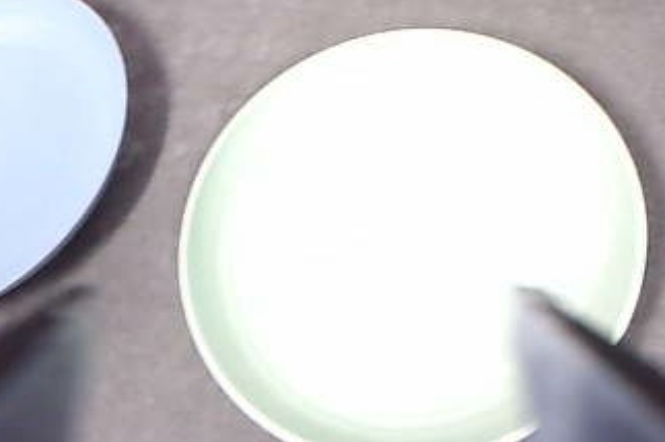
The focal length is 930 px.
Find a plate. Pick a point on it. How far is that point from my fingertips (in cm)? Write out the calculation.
Where the fingertips would meet: at (318, 307), depth ≈ 13.4 cm
Plate: at (414, 173), depth ≈ 43.3 cm
Forward = object depth - fingertip depth = 43.3 - 13.4 = 29.9 cm
Right of the fingertips ≈ 4.5 cm
Down from the fingertips ≈ -0.5 cm
Straight-line distance = √(forward² + right² + down²) = √(29.9² + 4.5² + (-0.5)²) = 30.2 cm
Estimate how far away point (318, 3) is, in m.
0.496
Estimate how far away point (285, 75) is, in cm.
44.7
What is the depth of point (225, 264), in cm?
43.6
